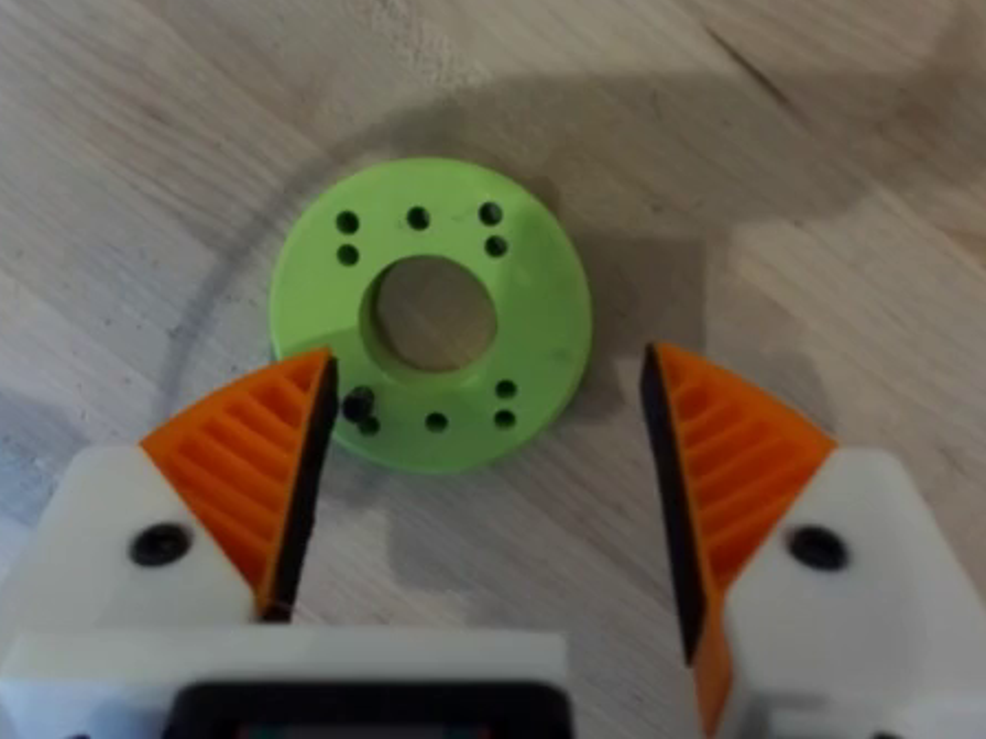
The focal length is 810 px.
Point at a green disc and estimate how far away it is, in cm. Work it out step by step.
Pixel: (496, 399)
Edge pixels: (342, 182), (525, 441)
Span in the image = sqrt((525 - 342)^2 + (441 - 182)^2) = 317 px
Actual span: about 8.6 cm
Distance from the camera = focal length * actual span / span in the image = 810 * 8.6 / 317 = 22.0 cm
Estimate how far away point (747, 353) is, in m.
0.234
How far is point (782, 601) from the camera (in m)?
0.116
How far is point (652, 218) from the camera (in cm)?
22.7
